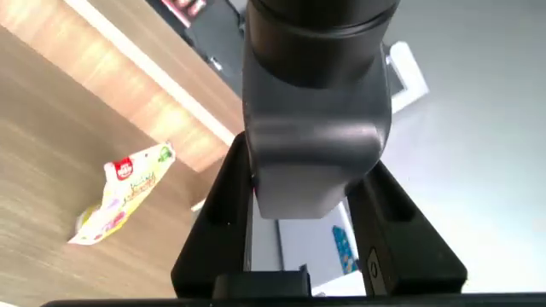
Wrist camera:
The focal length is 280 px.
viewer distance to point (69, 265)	477 millimeters
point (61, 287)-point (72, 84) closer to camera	point (61, 287)
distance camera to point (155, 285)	596 millimeters
